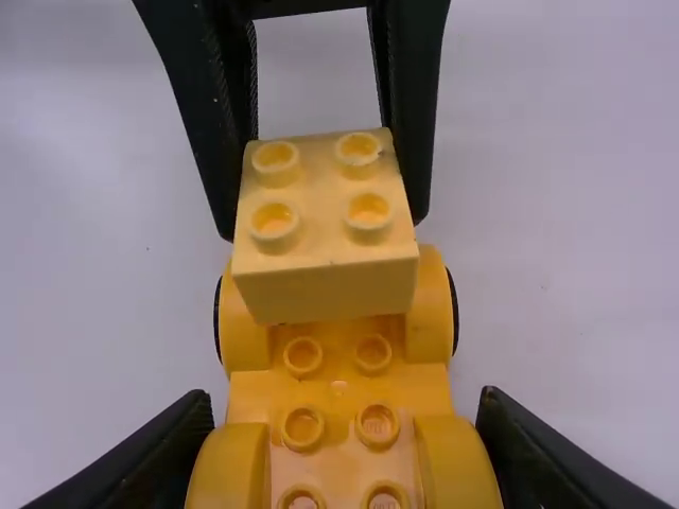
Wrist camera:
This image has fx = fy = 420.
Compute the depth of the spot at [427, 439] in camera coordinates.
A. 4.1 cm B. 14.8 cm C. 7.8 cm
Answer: C
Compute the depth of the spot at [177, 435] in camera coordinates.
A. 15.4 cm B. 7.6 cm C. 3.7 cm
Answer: B
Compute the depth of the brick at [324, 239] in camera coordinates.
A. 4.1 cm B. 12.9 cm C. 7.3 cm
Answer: C
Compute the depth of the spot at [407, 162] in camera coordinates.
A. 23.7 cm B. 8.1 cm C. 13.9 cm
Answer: B
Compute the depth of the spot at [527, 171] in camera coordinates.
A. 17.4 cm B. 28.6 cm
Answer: A
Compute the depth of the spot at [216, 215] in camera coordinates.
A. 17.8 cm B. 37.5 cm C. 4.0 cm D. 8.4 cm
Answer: D
